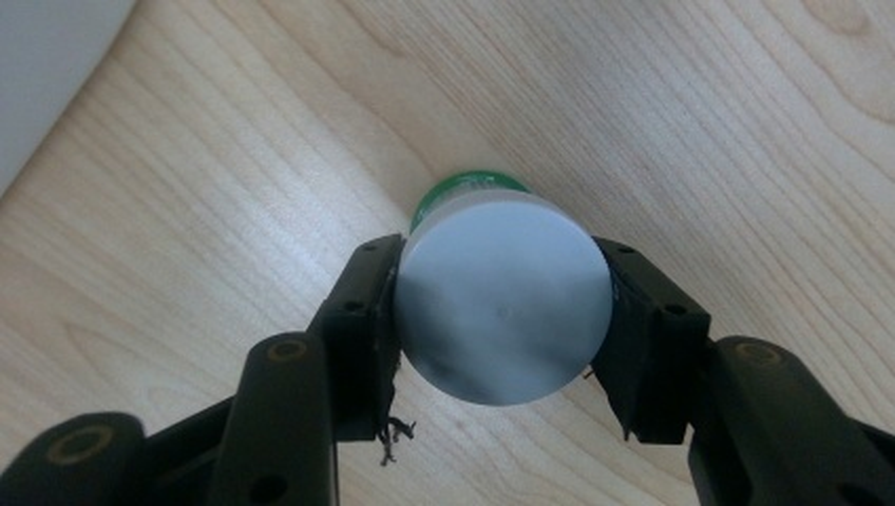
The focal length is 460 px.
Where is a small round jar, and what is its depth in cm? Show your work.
Location: (503, 302)
Edge pixels: (405, 249), (601, 347)
Apparent size = √((601 − 405)² + (347 − 249)²) = 219 px
Physical size ≈ 3.9 cm
Depth = focal length × physical size / apparent size = 460 × 3.9 / 219 = 8.2 cm
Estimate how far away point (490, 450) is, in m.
0.157
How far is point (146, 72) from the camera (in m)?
0.122
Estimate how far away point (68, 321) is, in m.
0.140
